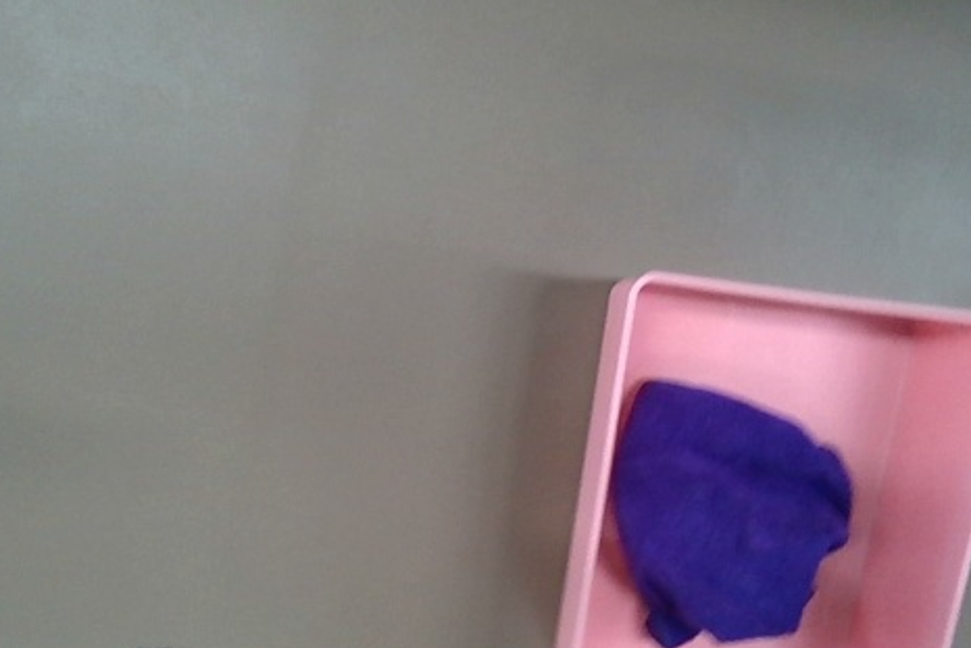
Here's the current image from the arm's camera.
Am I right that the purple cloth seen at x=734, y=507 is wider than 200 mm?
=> No.
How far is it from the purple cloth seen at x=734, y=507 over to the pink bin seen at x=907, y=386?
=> Approximately 157 mm.
